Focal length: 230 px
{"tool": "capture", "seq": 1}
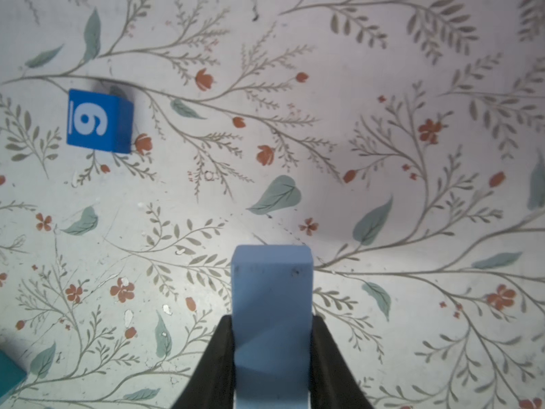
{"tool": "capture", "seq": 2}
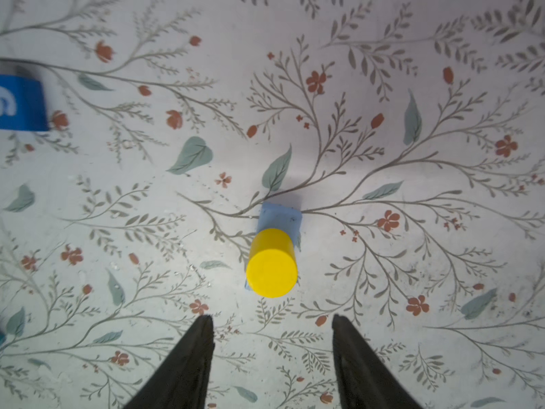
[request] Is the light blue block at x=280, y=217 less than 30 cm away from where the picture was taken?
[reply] Yep
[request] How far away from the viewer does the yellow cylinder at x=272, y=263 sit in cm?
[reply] 12.8 cm
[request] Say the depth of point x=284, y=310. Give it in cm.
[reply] 19.1 cm
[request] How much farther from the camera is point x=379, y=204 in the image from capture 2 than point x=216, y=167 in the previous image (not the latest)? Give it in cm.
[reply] 2.5 cm
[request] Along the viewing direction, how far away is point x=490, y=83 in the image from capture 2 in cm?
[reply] 14.7 cm
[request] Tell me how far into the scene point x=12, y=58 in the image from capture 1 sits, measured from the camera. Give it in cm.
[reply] 14.2 cm
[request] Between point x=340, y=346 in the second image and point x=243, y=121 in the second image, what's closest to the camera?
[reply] Point x=340, y=346 in the second image
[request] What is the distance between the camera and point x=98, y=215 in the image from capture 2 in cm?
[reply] 17.0 cm
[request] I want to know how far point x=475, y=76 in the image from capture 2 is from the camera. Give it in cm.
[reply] 14.6 cm
